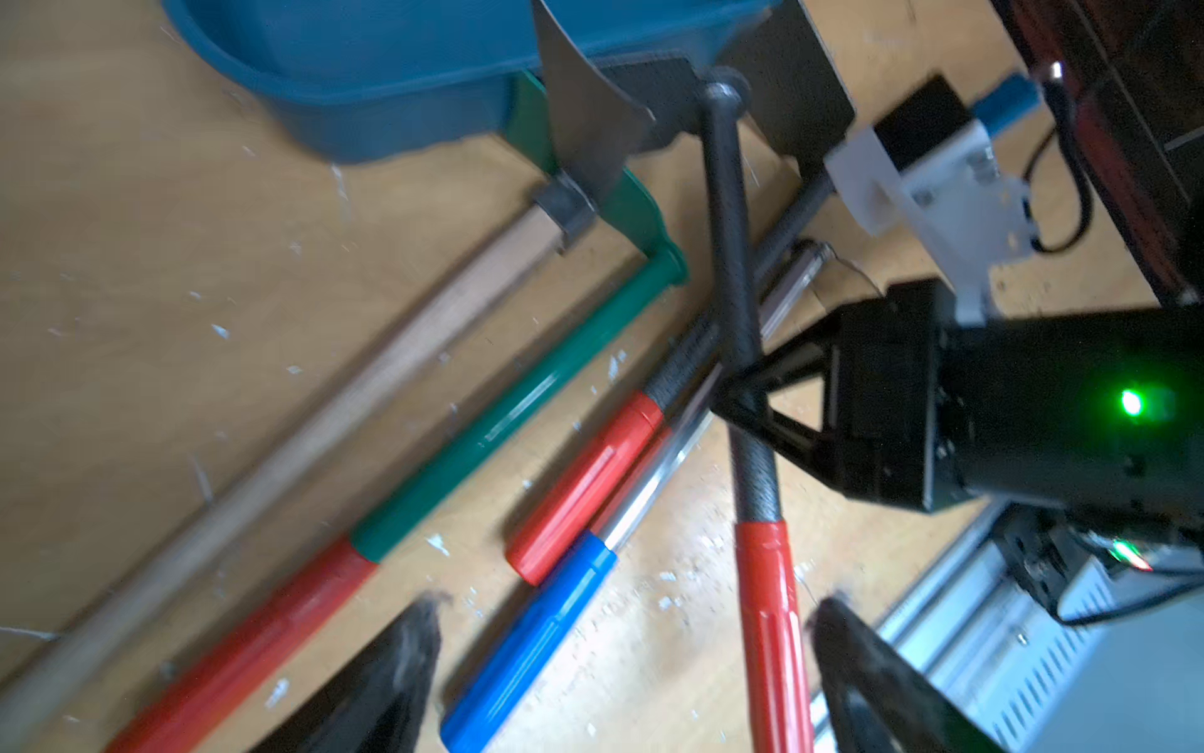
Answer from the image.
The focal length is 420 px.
how long is the red grip at (x=587, y=484) actually, not in the image
Use meters.
I'd say 0.112 m.

Camera-to-red grip at (x=587, y=484) range in meters?
Maybe 0.232 m.

width of the red grip at (x=587, y=484) in meters?
0.027 m or so.

